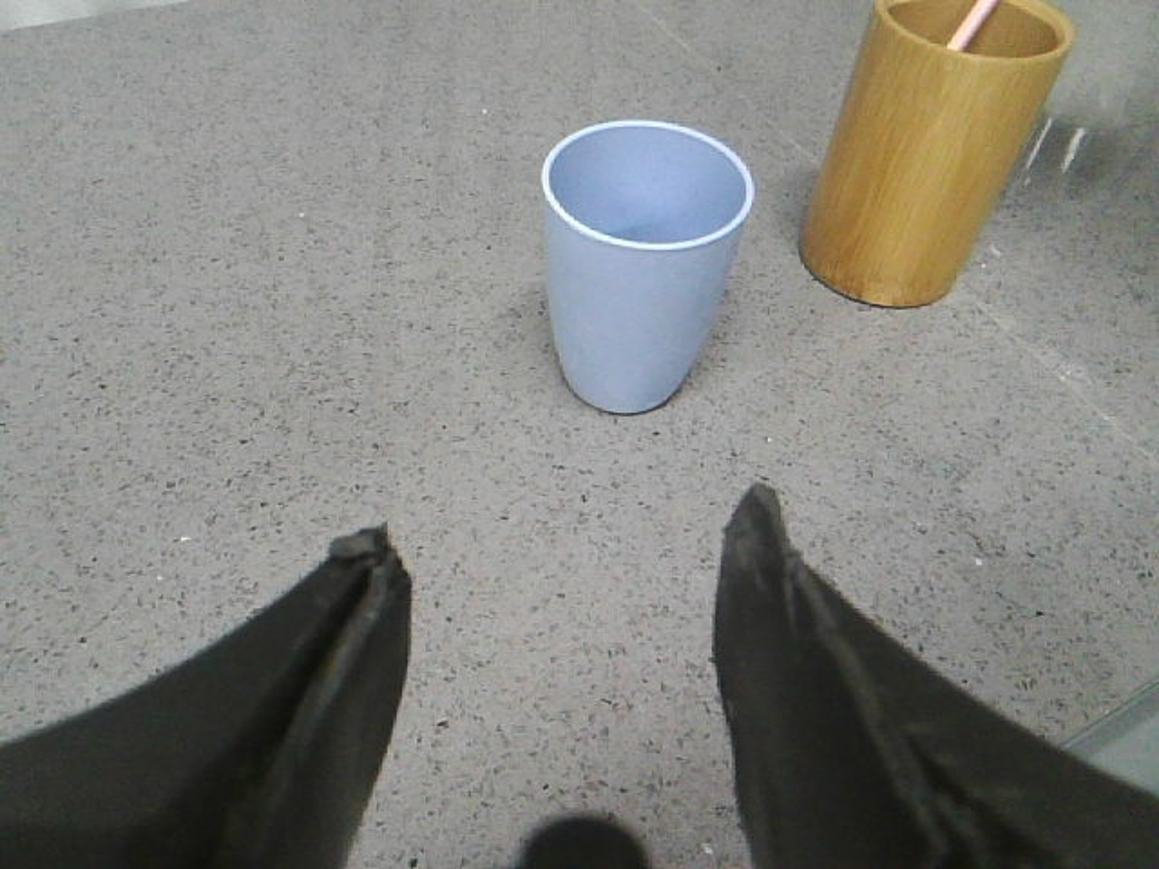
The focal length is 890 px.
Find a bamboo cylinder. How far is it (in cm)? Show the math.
Location: (935, 122)
Edge pixels: (840, 114), (1009, 169)
Size in the image = sqrt((1009 - 840)^2 + (169 - 114)^2) = 178 px
Physical size ≈ 7.6 cm
Depth = focal length * physical size / size in the image = 890 * 7.6 / 178 = 38.0 cm
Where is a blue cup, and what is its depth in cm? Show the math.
Location: (649, 200)
Edge pixels: (644, 122), (660, 404)
Size in the image = sqrt((660 - 644)^2 + (404 - 122)^2) = 282 px
Physical size ≈ 11.7 cm
Depth = focal length * physical size / size in the image = 890 * 11.7 / 282 = 36.9 cm
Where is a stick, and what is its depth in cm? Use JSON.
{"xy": [967, 28], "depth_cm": 39.3}
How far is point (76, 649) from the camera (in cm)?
30.9
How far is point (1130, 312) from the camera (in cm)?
45.2
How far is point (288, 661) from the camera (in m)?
0.082
